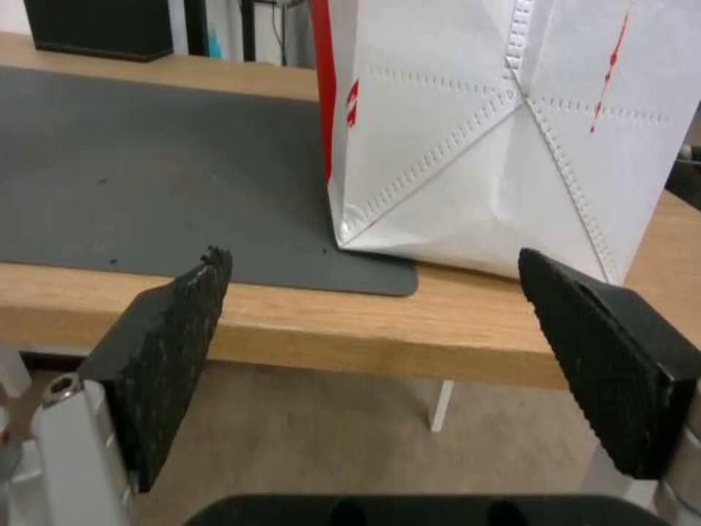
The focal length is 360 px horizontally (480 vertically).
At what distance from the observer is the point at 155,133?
426mm

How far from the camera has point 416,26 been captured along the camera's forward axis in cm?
21.6

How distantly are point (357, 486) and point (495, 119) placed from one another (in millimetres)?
1069

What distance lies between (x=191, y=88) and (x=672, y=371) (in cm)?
65.4

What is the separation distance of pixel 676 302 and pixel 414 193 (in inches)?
9.54

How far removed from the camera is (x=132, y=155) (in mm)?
380

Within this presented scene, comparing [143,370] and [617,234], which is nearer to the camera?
[143,370]

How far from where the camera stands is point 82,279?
0.249m

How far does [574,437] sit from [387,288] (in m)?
1.414

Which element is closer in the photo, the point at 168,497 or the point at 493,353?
the point at 493,353

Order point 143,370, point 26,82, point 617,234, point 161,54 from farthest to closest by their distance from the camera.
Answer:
point 161,54
point 26,82
point 617,234
point 143,370

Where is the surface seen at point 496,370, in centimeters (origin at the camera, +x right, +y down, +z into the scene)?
(10.4, 5.9, 25.2)

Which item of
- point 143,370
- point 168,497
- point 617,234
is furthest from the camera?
point 168,497

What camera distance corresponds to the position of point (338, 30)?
234 mm

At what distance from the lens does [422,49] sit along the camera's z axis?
21.9cm

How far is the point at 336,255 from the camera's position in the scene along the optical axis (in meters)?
0.292

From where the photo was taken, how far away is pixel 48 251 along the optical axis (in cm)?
26.1

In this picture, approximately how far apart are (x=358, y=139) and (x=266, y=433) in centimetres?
111.9

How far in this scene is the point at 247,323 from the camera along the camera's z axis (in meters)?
0.238

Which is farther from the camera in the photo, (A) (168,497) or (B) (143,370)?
(A) (168,497)

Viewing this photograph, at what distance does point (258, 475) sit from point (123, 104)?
2.985ft

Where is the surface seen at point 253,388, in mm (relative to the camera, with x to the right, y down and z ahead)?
(-364, 354, 1316)

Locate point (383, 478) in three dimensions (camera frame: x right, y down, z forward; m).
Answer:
(0.104, 0.527, 1.144)
